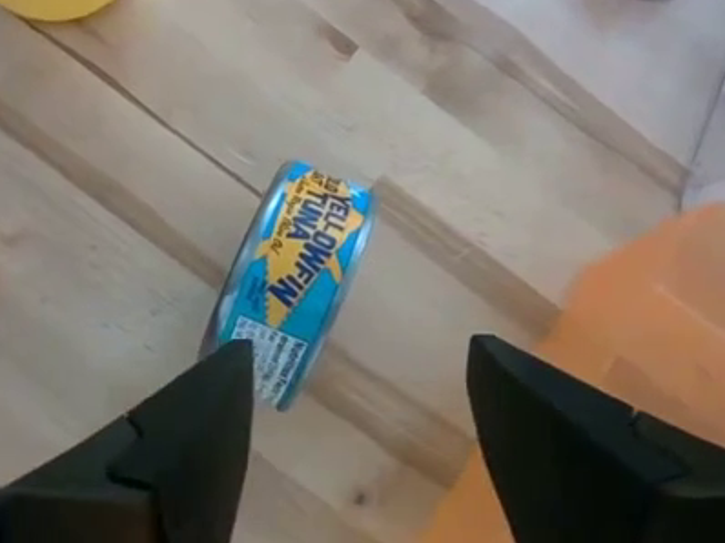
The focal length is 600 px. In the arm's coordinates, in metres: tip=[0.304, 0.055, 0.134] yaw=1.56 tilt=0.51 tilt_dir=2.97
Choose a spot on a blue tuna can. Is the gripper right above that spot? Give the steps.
Blue tuna can: at (292, 283)
Going straight down, the gripper lands at: (311, 359)
Offset right in the picture ≈ -0.012 m
Offset up in the picture ≈ 0.023 m
Picture right, in the arm's axes = (cos(yaw), sin(yaw)) = (cos(1.56), sin(1.56)) = (0.011, 1.000)
Picture up, in the arm's axes = (-sin(yaw), cos(yaw)) = (-1.000, 0.011)
Move = offset right × picture right + offset up × picture up = -0.012 × (0.011, 1.000) + 0.023 × (-1.000, 0.011) = (-0.023, -0.012) m
New position = tip + move = (0.304, 0.055) + (-0.023, -0.012) = (0.281, 0.043) m
Distance to move = √((-0.023)² + (-0.012)²) = 0.026 m
Lined up (within 0.02 m)? 0.026 ≥ 0.02, so no
